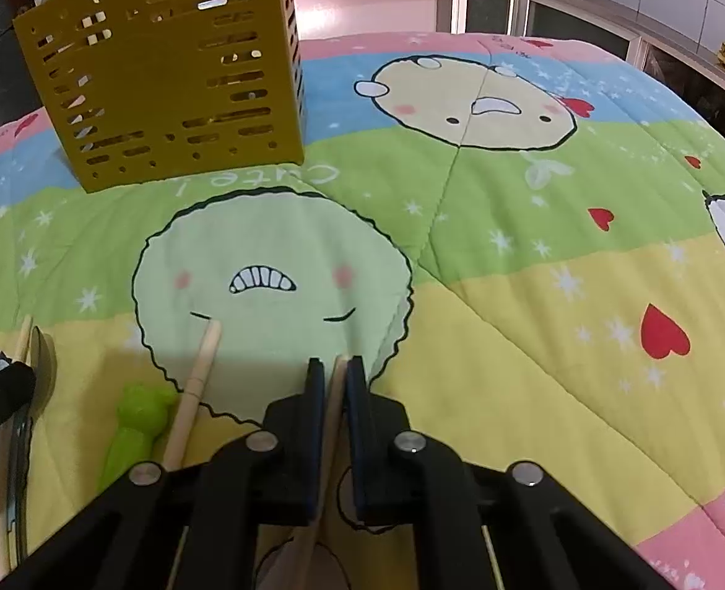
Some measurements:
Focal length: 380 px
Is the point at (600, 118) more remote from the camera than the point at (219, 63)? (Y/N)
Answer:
Y
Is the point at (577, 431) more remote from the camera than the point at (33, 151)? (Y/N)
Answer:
N
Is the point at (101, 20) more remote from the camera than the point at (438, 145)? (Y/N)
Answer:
N
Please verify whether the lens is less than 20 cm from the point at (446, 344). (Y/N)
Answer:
Y
